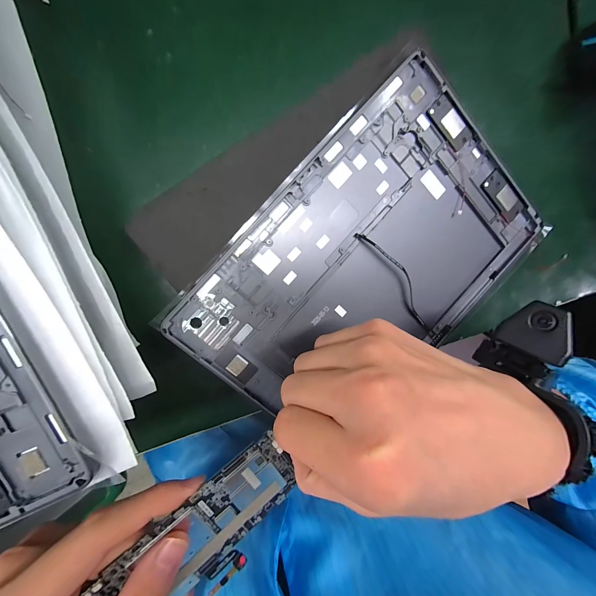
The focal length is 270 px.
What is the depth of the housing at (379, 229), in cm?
19.9
